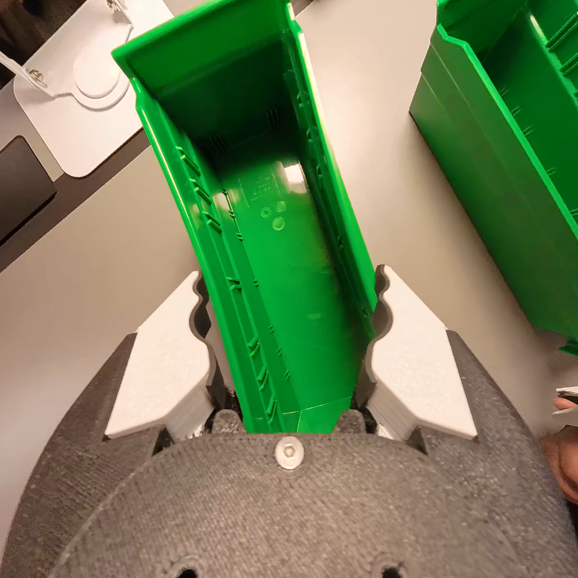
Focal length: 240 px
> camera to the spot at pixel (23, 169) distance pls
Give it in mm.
327 mm
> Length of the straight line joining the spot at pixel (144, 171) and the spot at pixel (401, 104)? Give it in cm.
31.1 cm
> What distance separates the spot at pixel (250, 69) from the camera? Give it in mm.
169 mm
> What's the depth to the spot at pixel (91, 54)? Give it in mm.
298 mm
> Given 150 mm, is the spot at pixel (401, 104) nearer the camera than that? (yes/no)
no
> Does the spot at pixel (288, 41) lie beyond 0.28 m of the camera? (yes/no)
no
